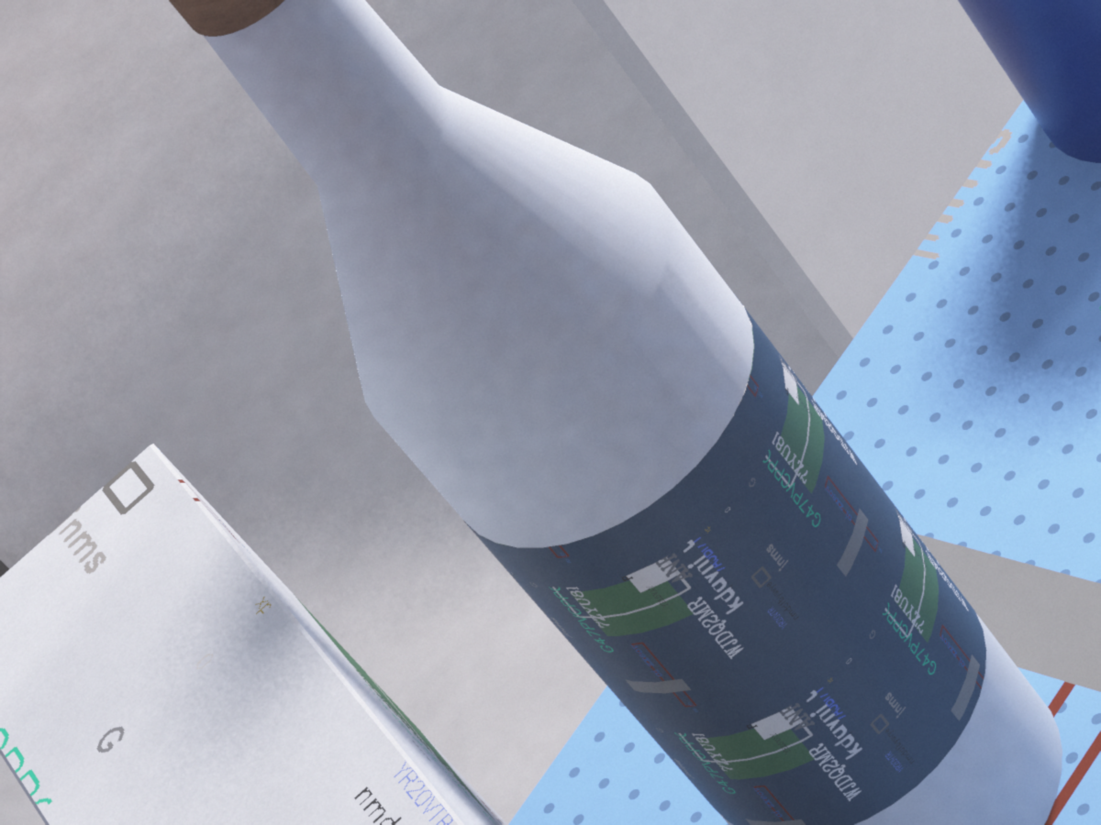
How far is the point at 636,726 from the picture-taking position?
99.4 cm

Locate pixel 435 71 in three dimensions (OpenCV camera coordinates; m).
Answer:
(-0.090, -0.267, 3.033)

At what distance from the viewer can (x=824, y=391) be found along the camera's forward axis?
1.040 m

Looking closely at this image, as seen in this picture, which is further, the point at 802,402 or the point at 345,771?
the point at 802,402

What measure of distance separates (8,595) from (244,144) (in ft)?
7.663

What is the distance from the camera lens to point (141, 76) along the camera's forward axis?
3.273 metres

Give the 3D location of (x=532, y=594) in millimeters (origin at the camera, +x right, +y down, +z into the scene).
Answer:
(-4, 40, 841)

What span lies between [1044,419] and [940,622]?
0.133m

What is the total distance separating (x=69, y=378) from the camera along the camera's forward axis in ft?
9.939

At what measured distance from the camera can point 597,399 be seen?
2.584 ft

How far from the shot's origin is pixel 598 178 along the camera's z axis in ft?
2.617

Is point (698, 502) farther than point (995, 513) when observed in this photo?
No

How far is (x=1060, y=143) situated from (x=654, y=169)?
1.752m

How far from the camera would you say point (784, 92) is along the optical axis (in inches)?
89.16

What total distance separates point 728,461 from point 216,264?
2.235 metres

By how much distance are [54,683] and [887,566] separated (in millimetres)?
192

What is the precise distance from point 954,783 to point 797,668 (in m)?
0.058

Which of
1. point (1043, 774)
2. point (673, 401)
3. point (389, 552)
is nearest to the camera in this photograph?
point (673, 401)

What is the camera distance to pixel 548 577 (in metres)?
0.825

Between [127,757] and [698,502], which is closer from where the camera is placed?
[127,757]

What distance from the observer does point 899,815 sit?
873 millimetres

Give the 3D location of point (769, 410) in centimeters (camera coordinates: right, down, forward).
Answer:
(4.6, 0.0, 82.0)

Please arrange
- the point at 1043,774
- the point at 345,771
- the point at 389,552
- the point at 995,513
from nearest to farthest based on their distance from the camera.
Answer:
the point at 345,771 < the point at 1043,774 < the point at 995,513 < the point at 389,552
